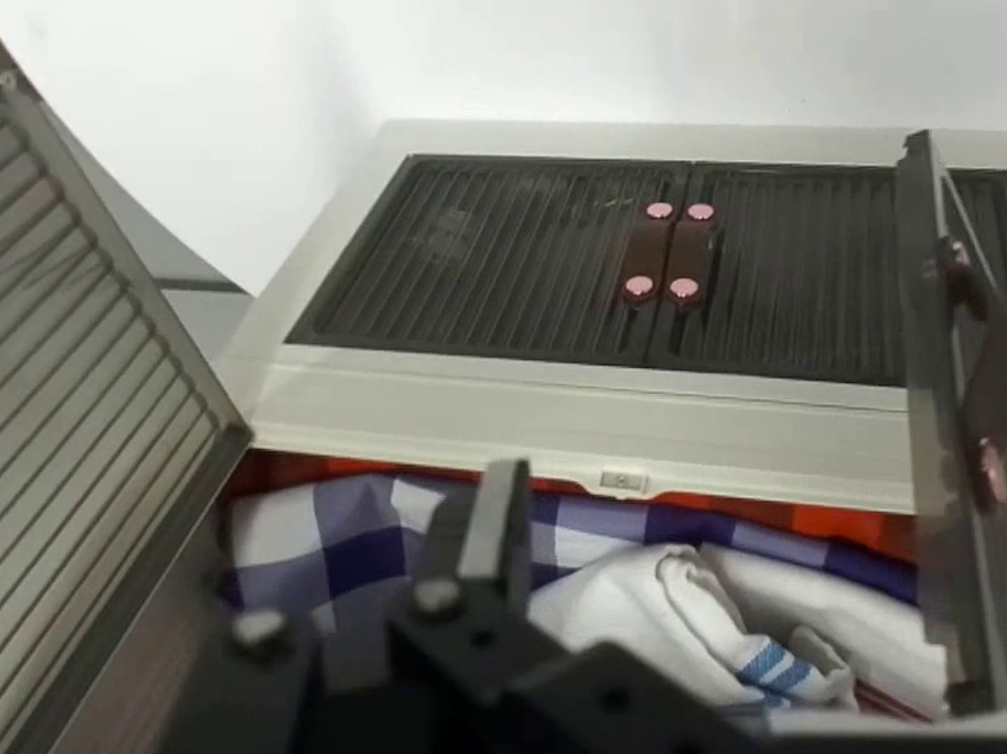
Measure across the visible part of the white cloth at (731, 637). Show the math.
Actual size ≈ 13.8 cm
Endpoints: (571, 574), (852, 684)
Apparent size = sqrt((852 - 571)^2 + (684 - 574)^2) = 302 px
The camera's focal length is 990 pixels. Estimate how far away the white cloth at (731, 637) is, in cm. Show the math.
Depth = focal length * actual size / apparent size = 990 * 13.8 / 302 = 45.2 cm
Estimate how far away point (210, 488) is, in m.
0.46
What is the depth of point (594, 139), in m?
0.66
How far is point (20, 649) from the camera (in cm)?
36.3
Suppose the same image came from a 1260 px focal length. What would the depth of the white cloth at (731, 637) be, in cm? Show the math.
Depth = focal length * actual size / apparent size = 1260 * 13.8 / 302 = 57.6 cm
